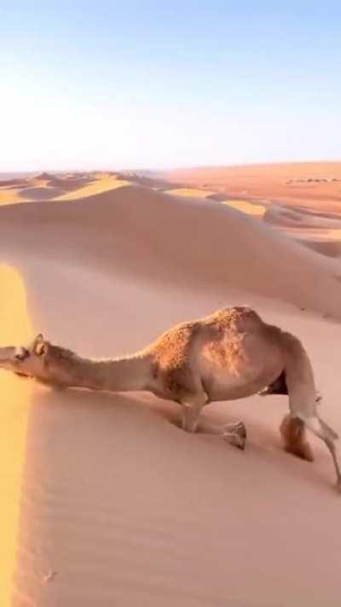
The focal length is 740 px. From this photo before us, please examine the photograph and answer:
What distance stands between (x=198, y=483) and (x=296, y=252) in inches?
481

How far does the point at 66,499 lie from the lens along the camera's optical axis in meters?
3.68

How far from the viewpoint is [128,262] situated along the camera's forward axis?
581 inches

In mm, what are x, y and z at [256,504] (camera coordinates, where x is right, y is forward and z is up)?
(507, 4398, -1185)

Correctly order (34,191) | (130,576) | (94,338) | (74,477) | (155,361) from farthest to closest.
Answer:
(34,191) > (94,338) > (155,361) > (74,477) > (130,576)

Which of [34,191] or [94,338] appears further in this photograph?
[34,191]

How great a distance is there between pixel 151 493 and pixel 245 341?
148cm

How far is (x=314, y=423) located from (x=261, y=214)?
21.9 meters

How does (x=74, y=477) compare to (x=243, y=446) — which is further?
(x=243, y=446)

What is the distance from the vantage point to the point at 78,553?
10.6ft

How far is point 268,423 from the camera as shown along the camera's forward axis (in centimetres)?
663

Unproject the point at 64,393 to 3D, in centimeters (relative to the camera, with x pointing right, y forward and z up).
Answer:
(-73, 513, -62)

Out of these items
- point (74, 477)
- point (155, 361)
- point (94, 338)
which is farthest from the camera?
point (94, 338)

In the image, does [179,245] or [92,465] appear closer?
[92,465]

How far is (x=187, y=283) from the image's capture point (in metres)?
14.3

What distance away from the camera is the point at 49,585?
295cm

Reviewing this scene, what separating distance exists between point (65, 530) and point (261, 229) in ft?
45.2

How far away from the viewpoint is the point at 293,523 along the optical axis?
170 inches

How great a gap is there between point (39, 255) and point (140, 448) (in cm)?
1012

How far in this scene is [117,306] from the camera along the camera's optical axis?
34.8 ft

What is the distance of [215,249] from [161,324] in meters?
5.58

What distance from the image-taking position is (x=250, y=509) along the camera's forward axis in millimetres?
4289

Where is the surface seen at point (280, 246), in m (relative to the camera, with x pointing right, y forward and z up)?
(2.35, 15.97, 1.23)
